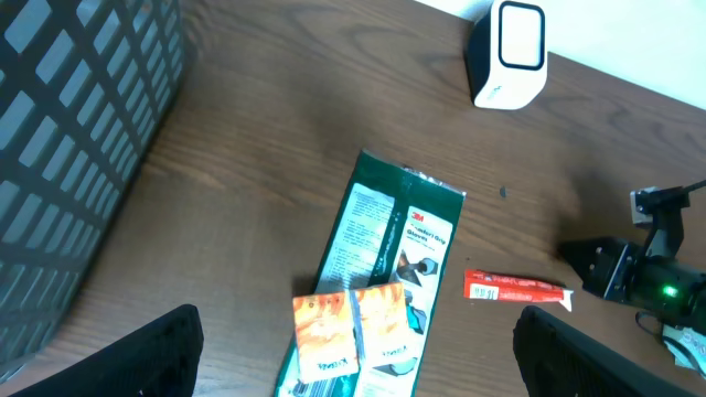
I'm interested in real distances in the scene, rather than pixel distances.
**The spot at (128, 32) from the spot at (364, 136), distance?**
about 0.268 m

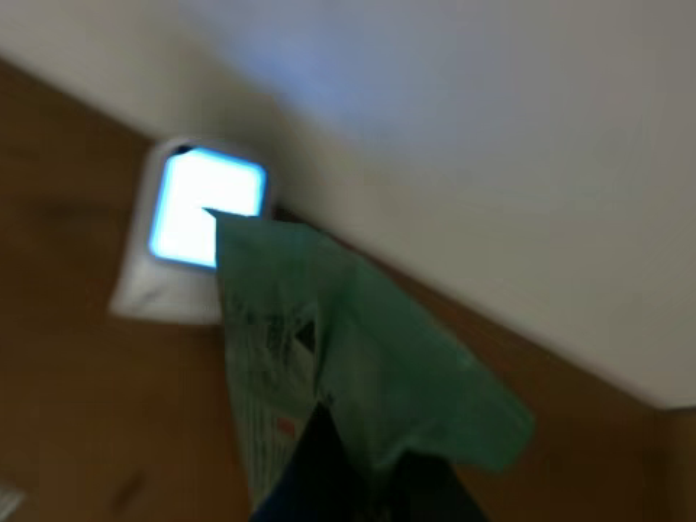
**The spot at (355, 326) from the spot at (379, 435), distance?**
about 0.019 m

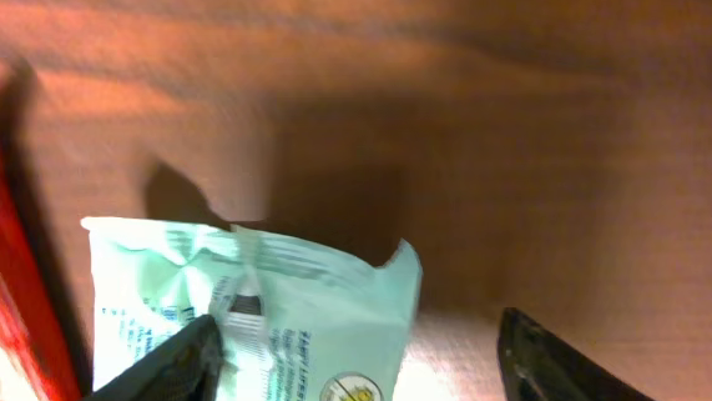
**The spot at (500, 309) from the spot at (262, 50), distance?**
about 0.091 m

